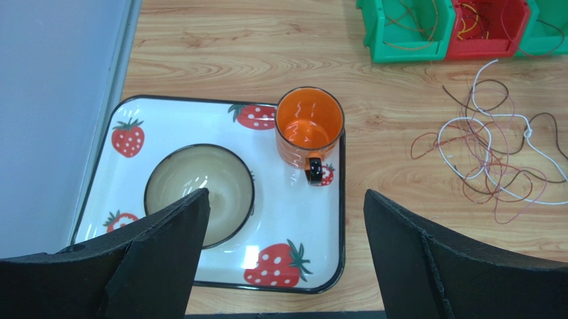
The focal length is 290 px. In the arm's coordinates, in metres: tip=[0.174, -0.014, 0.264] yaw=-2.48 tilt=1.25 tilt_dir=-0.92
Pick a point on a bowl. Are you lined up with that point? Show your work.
Bowl: pixel (222, 204)
Where the gripper would land, going straight down: (284, 246)
Offset right in the picture ≈ -0.082 m
Offset up in the picture ≈ 0.048 m
Picture right, in the arm's axes = (cos(yaw), sin(yaw)) = (cos(-2.48), sin(-2.48)) = (-0.789, -0.614)
Picture up, in the arm's axes = (-sin(yaw), cos(yaw)) = (0.614, -0.789)
Move = offset right × picture right + offset up × picture up = -0.082 × (-0.789, -0.614) + 0.048 × (0.614, -0.789) = (0.094, 0.012) m
Goal = tip + move = (0.174, -0.014) + (0.094, 0.012) = (0.268, -0.002) m
Length of the move = √(0.094² + 0.012²) = 0.095 m
Lined up (within 0.02 m)? 0.095 ≥ 0.02, so no
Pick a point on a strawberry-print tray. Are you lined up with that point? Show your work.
Strawberry-print tray: pixel (293, 233)
Where the gripper would land, going straight down: (284, 246)
Offset right in the picture ≈ 0.014 m
Offset up in the picture ≈ 0.017 m
Picture right, in the arm's axes = (cos(yaw), sin(yaw)) = (cos(-2.48), sin(-2.48)) = (-0.789, -0.614)
Picture up, in the arm's axes = (-sin(yaw), cos(yaw)) = (0.614, -0.789)
Move = offset right × picture right + offset up × picture up = 0.014 × (-0.789, -0.614) + 0.017 × (0.614, -0.789) = (-0.001, -0.022) m
Goal = tip + move = (0.174, -0.014) + (-0.001, -0.022) = (0.173, -0.036) m
Length of the move = √((-0.001)² + (-0.022)²) = 0.022 m
Lined up (within 0.02 m)? 0.022 ≥ 0.02, so no
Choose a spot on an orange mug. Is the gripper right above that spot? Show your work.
Orange mug: pixel (309, 126)
Where the gripper would land, going straight down: (284, 246)
Offset right in the picture ≈ 0.037 m
Offset up in the picture ≈ 0.175 m
Picture right, in the arm's axes = (cos(yaw), sin(yaw)) = (cos(-2.48), sin(-2.48)) = (-0.789, -0.614)
Picture up, in the arm's axes = (-sin(yaw), cos(yaw)) = (0.614, -0.789)
Move = offset right × picture right + offset up × picture up = 0.037 × (-0.789, -0.614) + 0.175 × (0.614, -0.789) = (0.078, -0.161) m
Goal = tip + move = (0.174, -0.014) + (0.078, -0.161) = (0.252, -0.175) m
Length of the move = √(0.078² + (-0.161)²) = 0.179 m
Lined up (within 0.02 m)? 0.179 ≥ 0.02, so no
